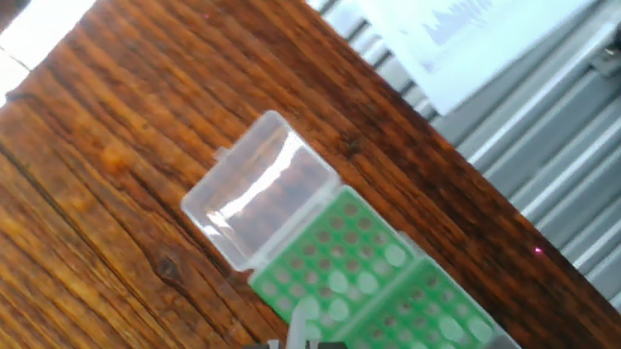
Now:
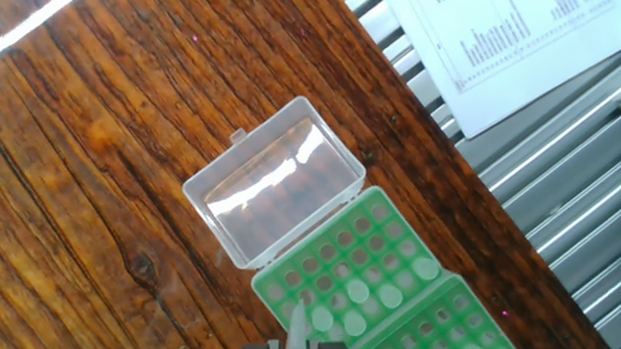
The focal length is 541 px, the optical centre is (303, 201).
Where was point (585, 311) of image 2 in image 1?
[577, 262]
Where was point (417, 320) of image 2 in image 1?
[394, 302]
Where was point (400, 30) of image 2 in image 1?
[365, 22]
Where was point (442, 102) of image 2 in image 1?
[414, 85]
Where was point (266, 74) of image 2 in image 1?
[247, 83]
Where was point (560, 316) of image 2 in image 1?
[551, 271]
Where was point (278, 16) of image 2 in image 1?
[249, 26]
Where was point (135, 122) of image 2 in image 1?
[140, 144]
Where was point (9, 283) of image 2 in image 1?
[59, 295]
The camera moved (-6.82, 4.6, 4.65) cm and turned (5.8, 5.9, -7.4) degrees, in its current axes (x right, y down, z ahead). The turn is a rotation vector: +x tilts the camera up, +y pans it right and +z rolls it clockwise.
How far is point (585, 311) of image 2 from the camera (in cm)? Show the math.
Same point in image 1: (577, 262)
Lens distortion: small
Corrected for the turn = (577, 262) rotated by (-5.8, -5.9, 7.4) degrees = (502, 345)
Parallax in x = 502 - 585 = -83 px
Pixels from centre = 502 - 303 = 199 px
Depth = (focal length · move right - pixels from centre · move ahead) / parallax = (541 · (-6.82) - 199 · 4.65) / (-83) = (-3689.62 - 925.35) / (-83) = -4614.97 / (-83) = 55.6 cm
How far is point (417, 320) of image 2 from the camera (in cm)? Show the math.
Same point in image 1: (394, 302)
Lens distortion: small
Corrected for the turn = (394, 302) rotated by (-5.8, -5.9, 7.4) degrees = (322, 366)
Parallax in x = 322 - 417 = -95 px
Pixels from centre = 322 - 303 = 19 px
Depth = (focal length · move right - pixels from centre · move ahead) / parallax = (541 · (-6.82) - 19 · 4.65) / (-95) = (-3689.62 - 88.35) / (-95) = -3777.97 / (-95) = 39.8 cm
